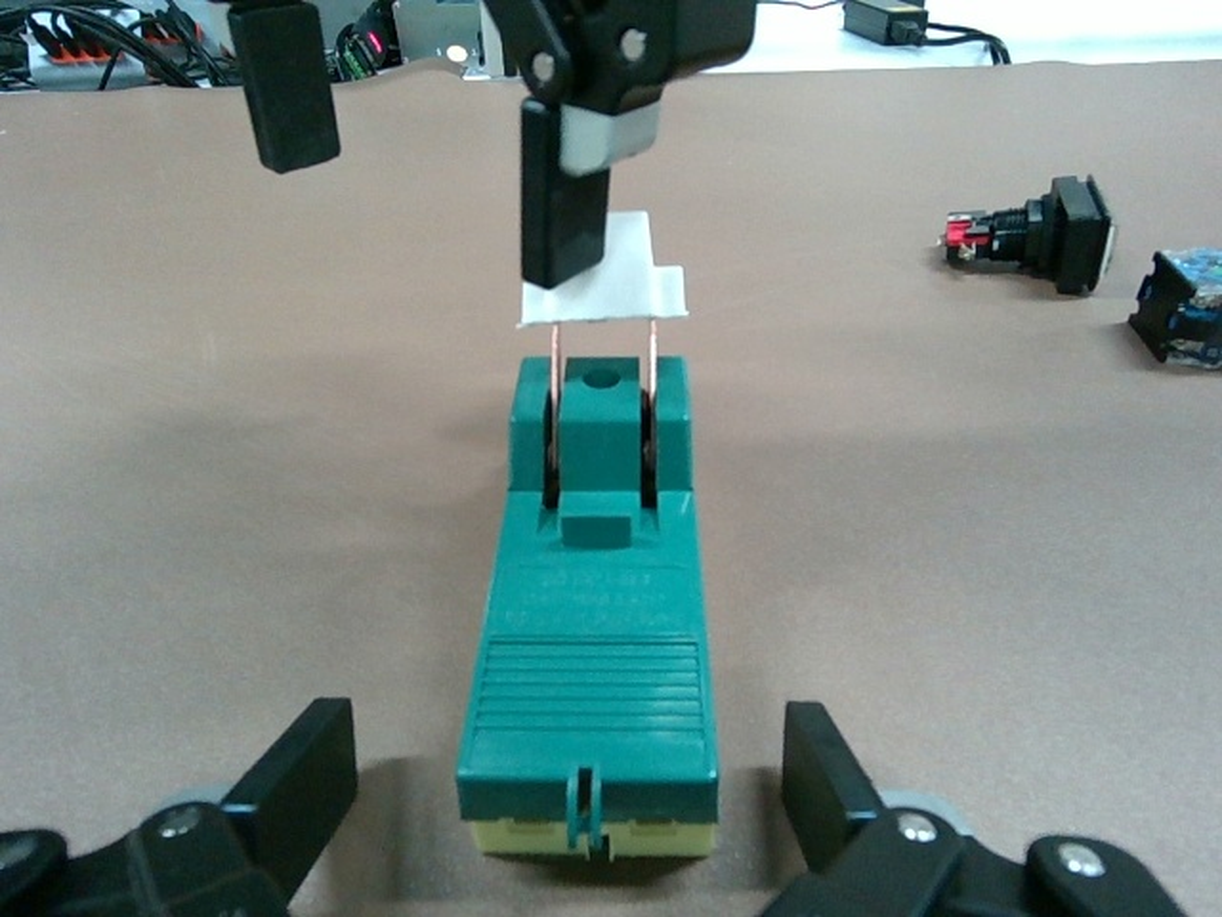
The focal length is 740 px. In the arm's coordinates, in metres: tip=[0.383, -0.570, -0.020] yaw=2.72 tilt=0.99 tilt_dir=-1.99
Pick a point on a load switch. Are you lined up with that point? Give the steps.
Load switch: pixel (594, 652)
Going straight down, the gripper lands at: (570, 746)
Error right in the image ≈ 0.007 m
Error up in the image ≈ -0.005 m, after correcting for the viewing angle (in raw pixels, the point is above the landing spot)
Image right, in the arm's axes = (cos(yaw), sin(yaw)) = (cos(2.72), sin(2.72)) = (-0.912, 0.409)
Image up, in the arm's axes = (-sin(yaw), cos(yaw)) = (-0.409, -0.912)
Move = error right × image right + error up × image up = 0.007 × (-0.912, 0.409) + (-0.005) × (-0.409, -0.912) = (-0.004, 0.007) m
Goal = tip + move = (0.383, -0.570) + (-0.004, 0.007) = (0.379, -0.563) m
Distance to move = √((-0.004)² + 0.007²) = 0.008 m
Lined up (within 0.02 m)? 0.008 < 0.02, so yes
